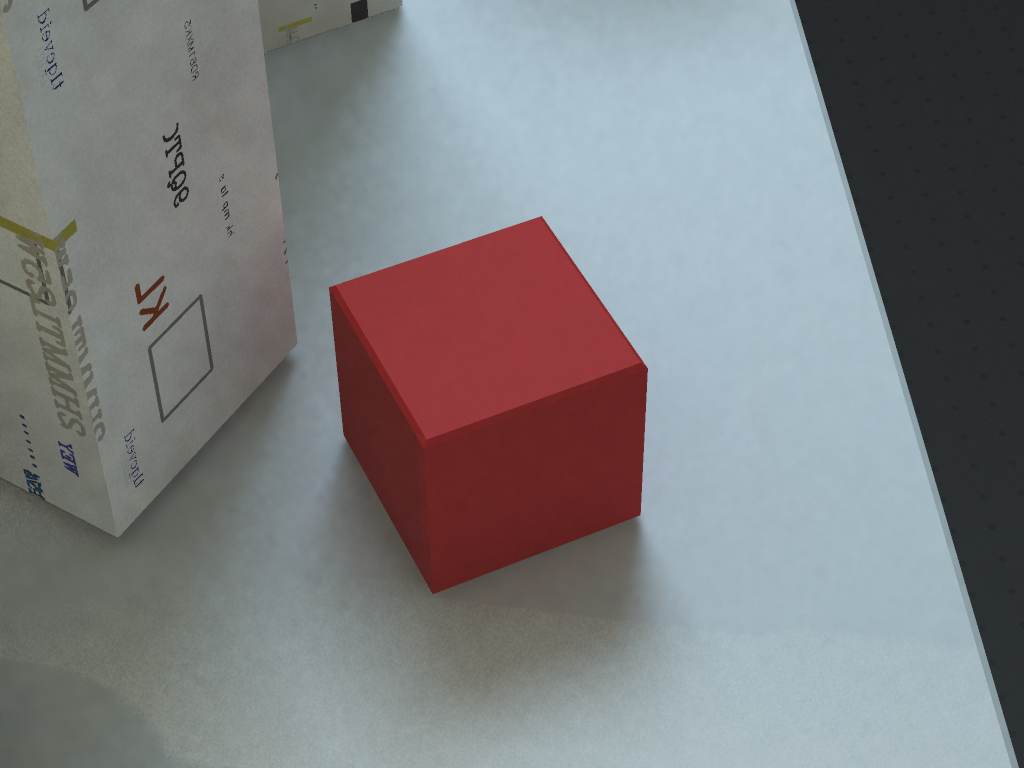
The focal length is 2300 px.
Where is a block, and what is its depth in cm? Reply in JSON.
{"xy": [490, 401], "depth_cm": 43.9}
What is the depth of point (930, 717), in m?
0.446
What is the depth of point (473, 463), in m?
0.442
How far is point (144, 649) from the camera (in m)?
0.459
